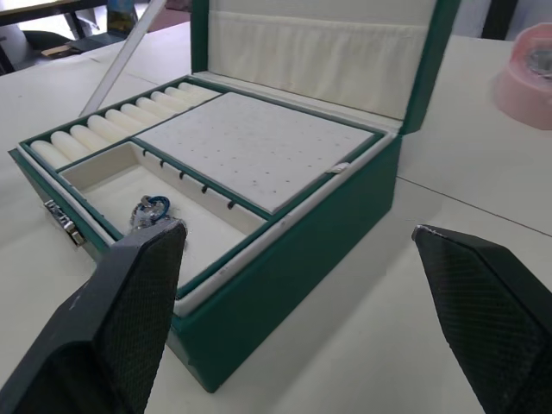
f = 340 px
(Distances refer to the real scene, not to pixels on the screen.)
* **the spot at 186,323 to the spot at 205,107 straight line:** 19.1 centimeters
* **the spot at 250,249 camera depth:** 14.4 centimeters
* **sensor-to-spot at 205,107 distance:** 27.1 centimeters
